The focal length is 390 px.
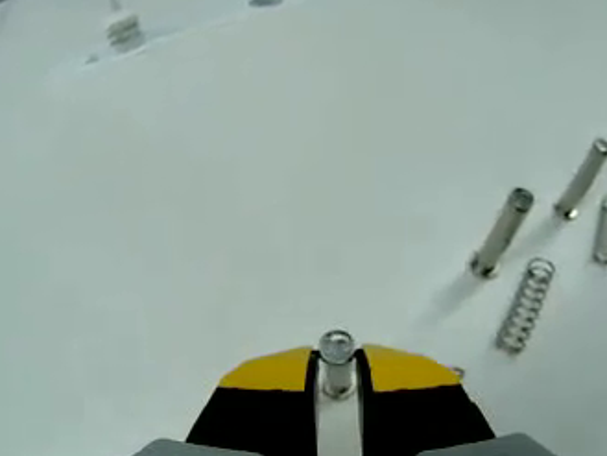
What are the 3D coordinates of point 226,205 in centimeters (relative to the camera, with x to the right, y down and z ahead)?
(-4.6, -1.2, 22.8)

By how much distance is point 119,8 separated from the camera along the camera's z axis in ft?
1.058

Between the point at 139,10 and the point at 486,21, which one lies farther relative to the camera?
the point at 139,10

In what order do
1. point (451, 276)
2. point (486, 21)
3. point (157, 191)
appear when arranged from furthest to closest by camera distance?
point (486, 21) > point (157, 191) > point (451, 276)

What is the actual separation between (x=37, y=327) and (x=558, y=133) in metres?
0.379

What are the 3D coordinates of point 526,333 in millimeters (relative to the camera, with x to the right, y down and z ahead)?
(108, 56, 166)

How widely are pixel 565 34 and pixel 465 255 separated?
36.8 centimetres

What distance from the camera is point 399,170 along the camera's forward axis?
238 millimetres

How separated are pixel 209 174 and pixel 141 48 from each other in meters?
0.216

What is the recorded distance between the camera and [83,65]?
1.123ft

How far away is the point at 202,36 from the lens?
1.175ft

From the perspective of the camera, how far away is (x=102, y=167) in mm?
253

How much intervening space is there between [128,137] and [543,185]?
29.8 cm

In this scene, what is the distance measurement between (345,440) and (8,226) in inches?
9.99

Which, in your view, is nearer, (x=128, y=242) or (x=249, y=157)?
(x=128, y=242)

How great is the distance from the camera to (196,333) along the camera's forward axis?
0.602 feet

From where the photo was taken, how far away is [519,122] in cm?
26.0

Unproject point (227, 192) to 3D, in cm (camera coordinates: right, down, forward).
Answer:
(-4.6, -2.1, 23.4)

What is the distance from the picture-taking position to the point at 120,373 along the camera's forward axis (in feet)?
0.560

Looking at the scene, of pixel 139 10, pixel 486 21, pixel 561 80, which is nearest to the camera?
pixel 561 80

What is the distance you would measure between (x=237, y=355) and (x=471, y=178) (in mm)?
173

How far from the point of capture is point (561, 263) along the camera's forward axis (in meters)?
0.190

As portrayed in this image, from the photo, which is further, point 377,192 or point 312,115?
point 312,115
